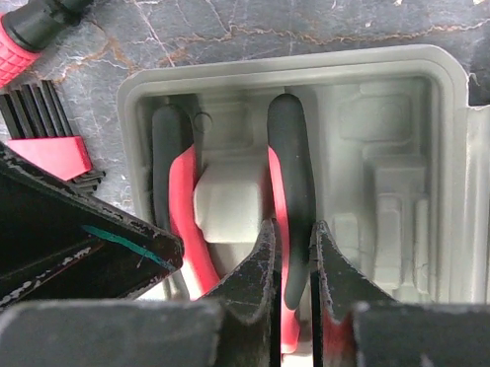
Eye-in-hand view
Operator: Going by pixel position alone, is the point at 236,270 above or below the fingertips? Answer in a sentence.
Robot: The point at 236,270 appears below the fingertips in the picture.
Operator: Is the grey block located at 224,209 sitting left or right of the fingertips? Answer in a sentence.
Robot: With respect to the fingers, the grey block located at 224,209 is located on the left.
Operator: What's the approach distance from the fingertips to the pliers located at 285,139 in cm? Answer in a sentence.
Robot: In the gripper's forward direction, the gap from the tips to the pliers located at 285,139 measures 1.5 centimetres.
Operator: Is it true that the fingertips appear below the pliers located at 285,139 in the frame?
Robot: Yes.
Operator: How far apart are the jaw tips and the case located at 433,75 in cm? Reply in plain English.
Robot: Straight-line range from the fingertips to the case located at 433,75: 7.3 centimetres.
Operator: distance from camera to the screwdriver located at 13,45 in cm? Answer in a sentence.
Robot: The z-distance from the camera to the screwdriver located at 13,45 is 15.2 centimetres.
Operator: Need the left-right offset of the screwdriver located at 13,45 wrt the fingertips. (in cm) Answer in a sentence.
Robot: The arm's lateral step to align the jaws with the screwdriver located at 13,45 is 11.2 centimetres left.
